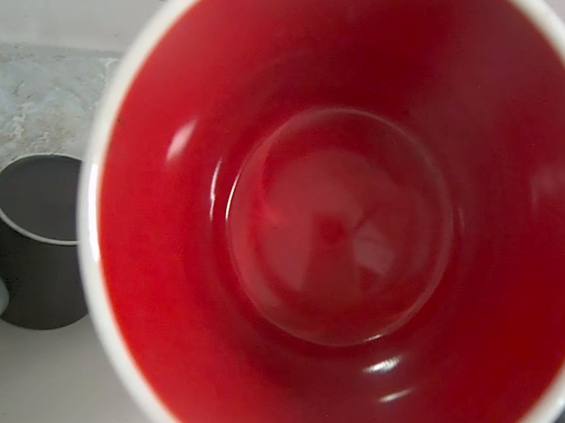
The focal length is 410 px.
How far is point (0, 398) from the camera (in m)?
0.271
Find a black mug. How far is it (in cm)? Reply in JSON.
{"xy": [30, 223], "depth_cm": 25.4}
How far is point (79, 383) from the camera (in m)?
0.301
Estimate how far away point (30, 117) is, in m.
0.434
